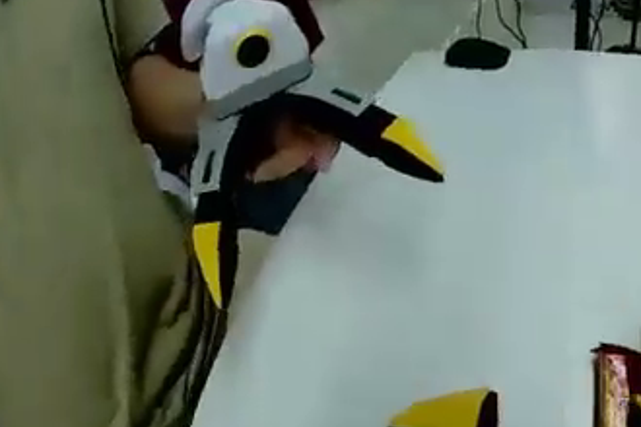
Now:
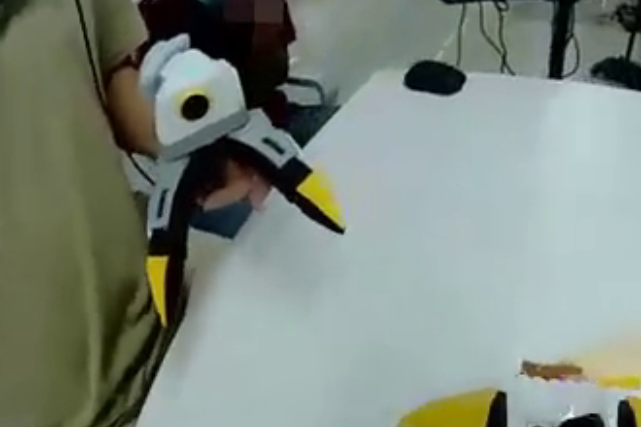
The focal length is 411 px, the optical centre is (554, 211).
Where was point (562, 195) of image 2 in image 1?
[640, 148]
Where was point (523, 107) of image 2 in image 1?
[565, 78]
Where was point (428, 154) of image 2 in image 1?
[491, 121]
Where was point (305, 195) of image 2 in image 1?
[394, 140]
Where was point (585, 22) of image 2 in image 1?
hidden
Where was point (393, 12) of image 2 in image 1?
[389, 22]
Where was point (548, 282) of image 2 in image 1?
out of view
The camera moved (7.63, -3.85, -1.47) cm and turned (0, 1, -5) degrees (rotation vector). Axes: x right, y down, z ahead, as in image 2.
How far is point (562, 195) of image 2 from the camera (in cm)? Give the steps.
Match in image 1: (640, 148)
Lens distortion: small
With the camera's turn undone = (640, 148) rotated by (0, -1, 5) degrees = (638, 156)
Parallax in x = 638 − 562 = 76 px
Pixels from centre = 638 − 554 = 84 px
Depth = (focal length × move right − pixels from centre × move ahead) / parallax = (411 × 7.63 − 84 × (-1.47)) / 76 = (3135.93 − (-123.48)) / 76 = 3259.41 / 76 = 42.9 cm
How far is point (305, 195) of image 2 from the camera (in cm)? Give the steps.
Match in image 1: (394, 140)
Lens distortion: too large to triangulate
Depth by eye ≈ 24.6 cm
